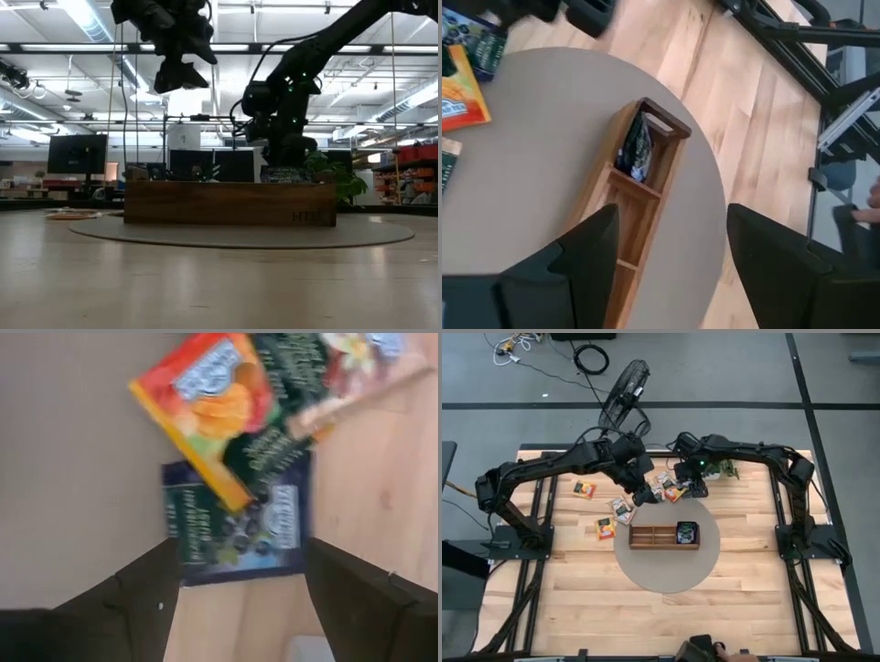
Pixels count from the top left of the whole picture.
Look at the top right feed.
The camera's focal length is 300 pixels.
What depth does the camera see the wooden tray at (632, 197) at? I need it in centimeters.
about 34 cm
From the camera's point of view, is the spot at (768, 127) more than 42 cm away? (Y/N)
Y
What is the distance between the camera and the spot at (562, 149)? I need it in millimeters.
about 311 mm
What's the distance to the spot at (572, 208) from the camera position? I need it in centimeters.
about 31 cm
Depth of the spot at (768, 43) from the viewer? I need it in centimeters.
about 57 cm
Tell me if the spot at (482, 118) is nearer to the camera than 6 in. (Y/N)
N
